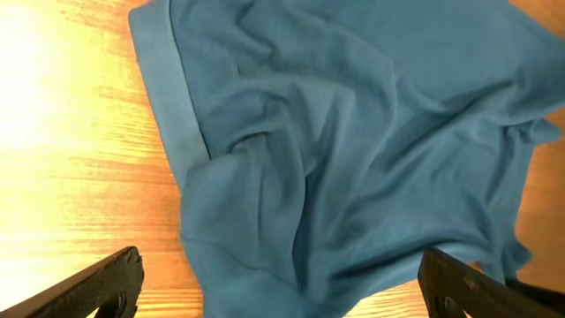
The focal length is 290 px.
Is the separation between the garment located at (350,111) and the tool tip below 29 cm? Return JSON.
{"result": true}
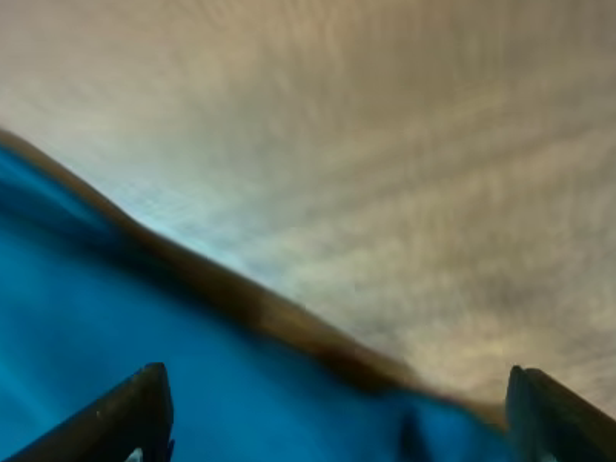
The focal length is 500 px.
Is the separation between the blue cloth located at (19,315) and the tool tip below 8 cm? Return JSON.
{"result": false}
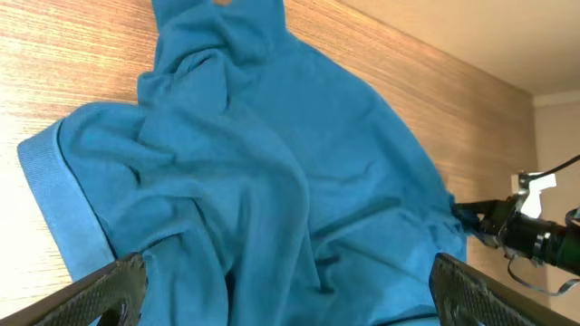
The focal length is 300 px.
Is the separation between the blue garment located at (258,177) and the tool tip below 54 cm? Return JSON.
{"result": true}
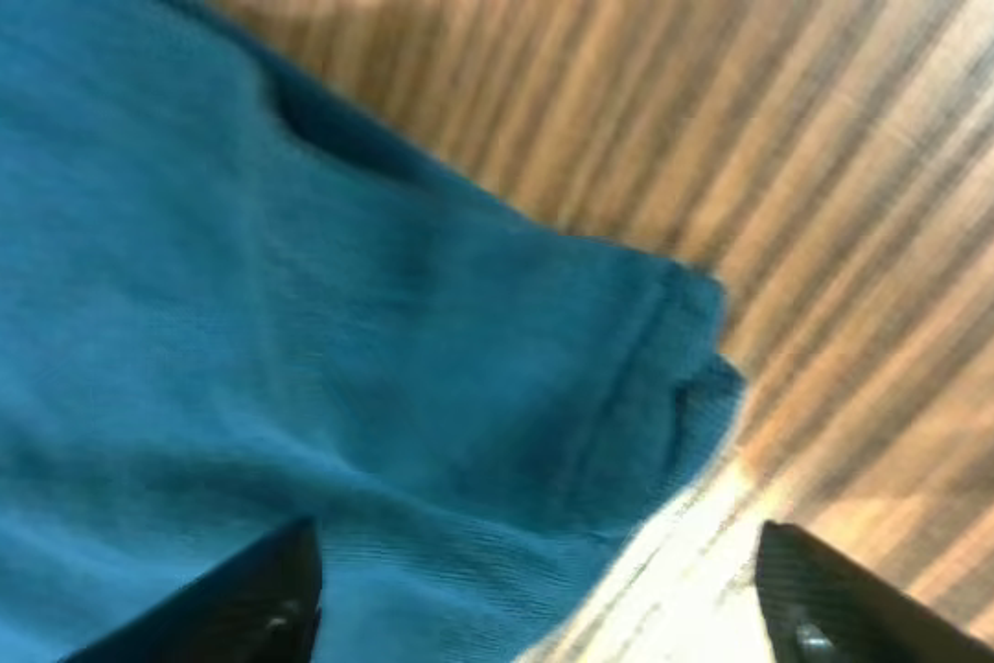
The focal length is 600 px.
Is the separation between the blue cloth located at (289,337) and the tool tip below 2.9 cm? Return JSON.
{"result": false}
